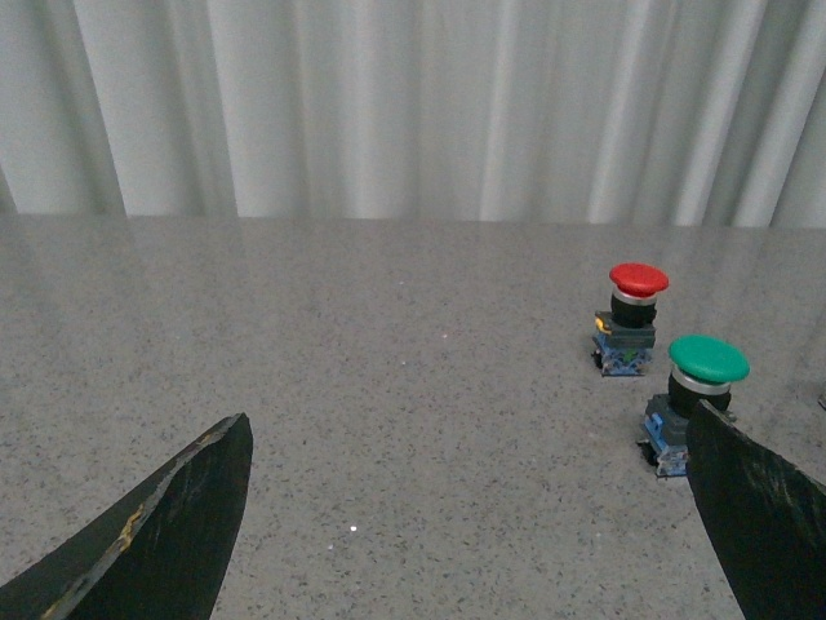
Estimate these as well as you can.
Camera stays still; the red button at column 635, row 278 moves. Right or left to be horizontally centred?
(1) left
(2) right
(1) left

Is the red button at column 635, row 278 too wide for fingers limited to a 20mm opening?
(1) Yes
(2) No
(1) Yes

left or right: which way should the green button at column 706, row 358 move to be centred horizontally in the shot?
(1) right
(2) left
(2) left

